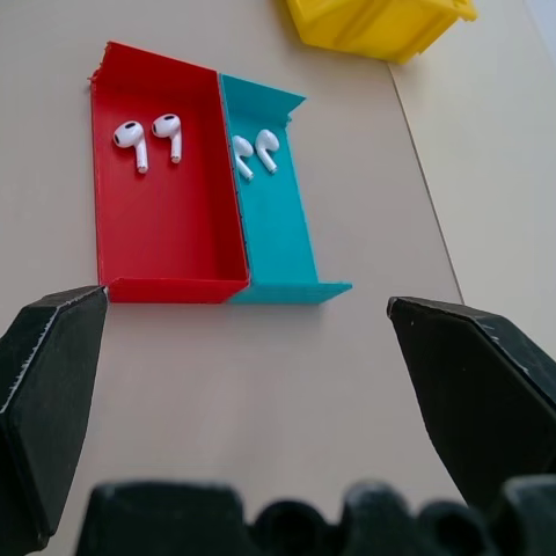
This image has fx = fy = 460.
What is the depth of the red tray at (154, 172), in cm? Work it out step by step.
True size ≈ 7.9 cm
Edge pixels: (95, 176), (230, 169)
Apparent size = sqrt((230 - 95)^2 + (176 - 169)^2) = 135 px
Depth = focal length * true size / apparent size = 460 * 7.9 / 135 = 26.9 cm
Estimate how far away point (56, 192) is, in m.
0.24
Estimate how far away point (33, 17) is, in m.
0.28
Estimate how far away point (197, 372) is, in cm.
24.1
